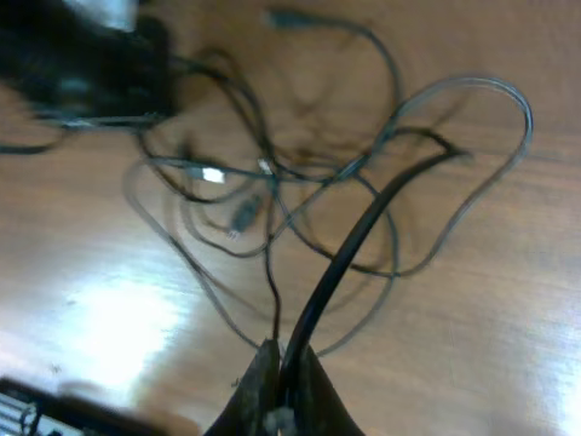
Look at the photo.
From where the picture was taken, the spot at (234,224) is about 354 millimeters away.
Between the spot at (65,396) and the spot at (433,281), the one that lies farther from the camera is the spot at (65,396).
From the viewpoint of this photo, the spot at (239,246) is 357 millimeters away.
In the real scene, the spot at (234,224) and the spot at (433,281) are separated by 175 millimeters, point to point.
